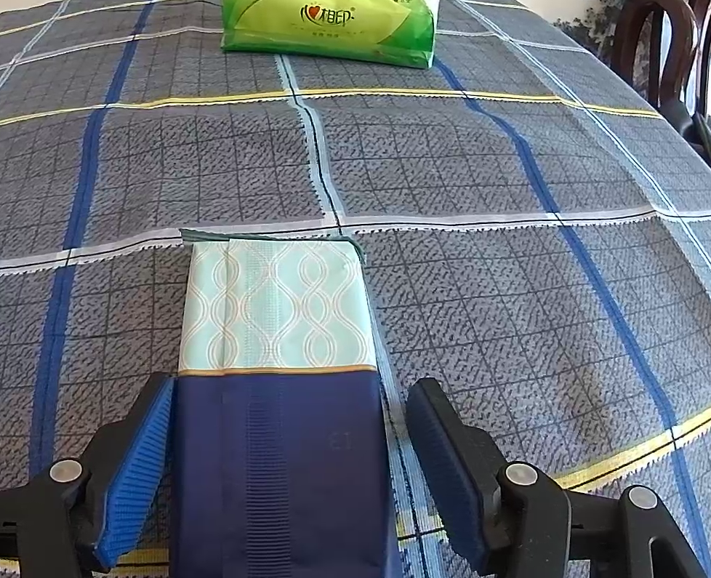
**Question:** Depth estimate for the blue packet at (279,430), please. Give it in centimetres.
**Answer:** 10.4 cm

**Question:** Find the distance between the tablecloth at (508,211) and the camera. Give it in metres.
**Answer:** 0.187 m

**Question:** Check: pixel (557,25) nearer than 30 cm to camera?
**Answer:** no

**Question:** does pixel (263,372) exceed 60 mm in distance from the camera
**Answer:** yes

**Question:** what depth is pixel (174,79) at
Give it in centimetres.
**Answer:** 22.4 cm

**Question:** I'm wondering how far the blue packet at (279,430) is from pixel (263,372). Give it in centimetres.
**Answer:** 1.6 cm

